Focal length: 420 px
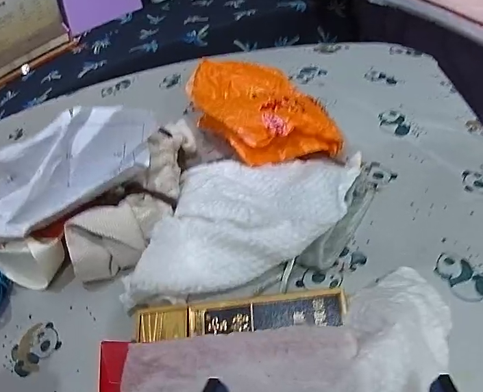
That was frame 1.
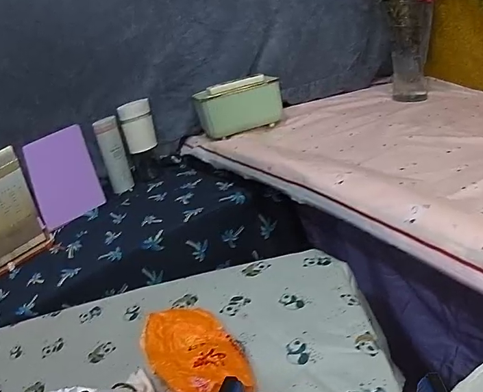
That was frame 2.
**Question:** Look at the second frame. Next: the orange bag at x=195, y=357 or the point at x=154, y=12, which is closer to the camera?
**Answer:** the orange bag at x=195, y=357

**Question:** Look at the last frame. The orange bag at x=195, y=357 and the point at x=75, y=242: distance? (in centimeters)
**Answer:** 56.9 centimetres

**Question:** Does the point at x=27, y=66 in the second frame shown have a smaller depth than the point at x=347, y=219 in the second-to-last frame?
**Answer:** no

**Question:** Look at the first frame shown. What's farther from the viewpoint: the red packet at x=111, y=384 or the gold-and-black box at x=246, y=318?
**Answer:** the gold-and-black box

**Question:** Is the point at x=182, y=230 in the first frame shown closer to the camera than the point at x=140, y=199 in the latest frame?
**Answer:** yes

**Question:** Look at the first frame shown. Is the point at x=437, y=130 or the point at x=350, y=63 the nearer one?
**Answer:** the point at x=437, y=130

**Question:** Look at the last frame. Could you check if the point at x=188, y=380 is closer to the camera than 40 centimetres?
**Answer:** yes

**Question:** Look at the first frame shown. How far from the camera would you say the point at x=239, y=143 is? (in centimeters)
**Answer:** 25.4 centimetres

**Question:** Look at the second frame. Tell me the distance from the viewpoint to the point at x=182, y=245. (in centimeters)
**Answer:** 79.7 centimetres

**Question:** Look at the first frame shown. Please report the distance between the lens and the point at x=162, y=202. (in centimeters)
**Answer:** 23.7 centimetres

